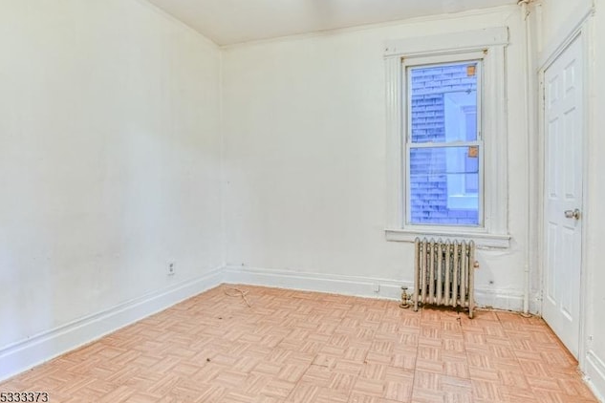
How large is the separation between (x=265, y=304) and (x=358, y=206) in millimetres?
1296

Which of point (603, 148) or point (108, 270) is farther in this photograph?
point (108, 270)

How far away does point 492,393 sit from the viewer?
2004 mm

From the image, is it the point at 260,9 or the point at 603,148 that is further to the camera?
the point at 260,9

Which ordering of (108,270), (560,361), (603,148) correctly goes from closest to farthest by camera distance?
(603,148) < (560,361) < (108,270)

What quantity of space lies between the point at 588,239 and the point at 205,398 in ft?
7.48

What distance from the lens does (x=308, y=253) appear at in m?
3.92

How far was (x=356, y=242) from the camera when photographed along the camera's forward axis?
12.3ft

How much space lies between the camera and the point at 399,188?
141 inches

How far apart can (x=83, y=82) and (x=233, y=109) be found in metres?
1.72

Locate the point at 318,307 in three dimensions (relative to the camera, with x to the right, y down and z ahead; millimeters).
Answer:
(147, 961, 3396)

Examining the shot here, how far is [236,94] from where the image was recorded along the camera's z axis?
164 inches

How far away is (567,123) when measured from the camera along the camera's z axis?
2.52 meters

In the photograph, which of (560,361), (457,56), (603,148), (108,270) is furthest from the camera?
(457,56)

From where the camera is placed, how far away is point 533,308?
3144 millimetres

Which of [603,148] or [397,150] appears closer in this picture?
[603,148]

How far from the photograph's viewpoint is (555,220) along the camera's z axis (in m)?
2.75

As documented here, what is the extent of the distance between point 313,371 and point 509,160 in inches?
94.9

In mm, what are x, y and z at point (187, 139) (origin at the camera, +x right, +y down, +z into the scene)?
(-1125, -604, 3697)

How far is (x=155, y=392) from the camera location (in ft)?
6.71

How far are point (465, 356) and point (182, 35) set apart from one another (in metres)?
3.59

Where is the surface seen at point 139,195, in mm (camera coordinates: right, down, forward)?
(-1348, -51, 3109)

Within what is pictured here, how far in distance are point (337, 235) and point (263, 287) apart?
1.00 metres
